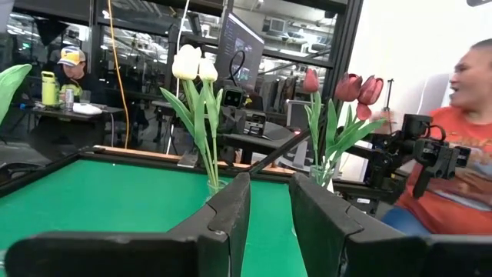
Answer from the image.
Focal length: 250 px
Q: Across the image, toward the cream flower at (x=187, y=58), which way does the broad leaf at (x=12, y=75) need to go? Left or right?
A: right
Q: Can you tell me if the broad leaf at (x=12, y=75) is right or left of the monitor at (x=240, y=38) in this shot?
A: left
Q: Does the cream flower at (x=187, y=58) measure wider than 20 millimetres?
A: yep
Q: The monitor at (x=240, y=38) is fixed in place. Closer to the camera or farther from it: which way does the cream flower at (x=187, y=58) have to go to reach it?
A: farther
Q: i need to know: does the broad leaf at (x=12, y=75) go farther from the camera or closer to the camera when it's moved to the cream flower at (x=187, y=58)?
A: farther
